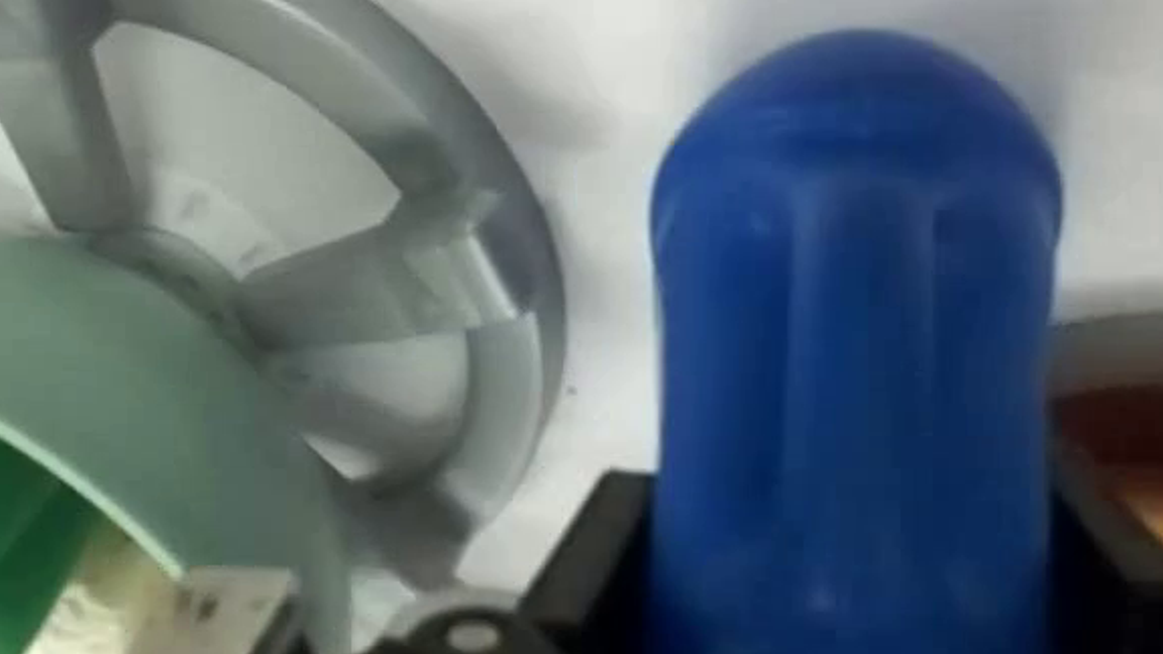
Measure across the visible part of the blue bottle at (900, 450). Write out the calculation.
Physical span ≈ 3.6 cm
Edges: (659, 446), (1047, 454)
Span in pixels = √((1047 − 659)² + (454 − 446)²) = 388 px
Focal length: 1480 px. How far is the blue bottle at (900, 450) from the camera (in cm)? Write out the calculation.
Depth = focal length × physical span / span in pixels = 1480 × 3.6 / 388 = 13.7 cm
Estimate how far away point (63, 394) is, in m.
0.184
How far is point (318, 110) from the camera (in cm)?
21.6
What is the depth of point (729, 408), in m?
0.138
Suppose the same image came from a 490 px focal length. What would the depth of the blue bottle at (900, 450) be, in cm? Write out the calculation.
Depth = focal length × physical span / span in pixels = 490 × 3.6 / 388 = 4.5 cm
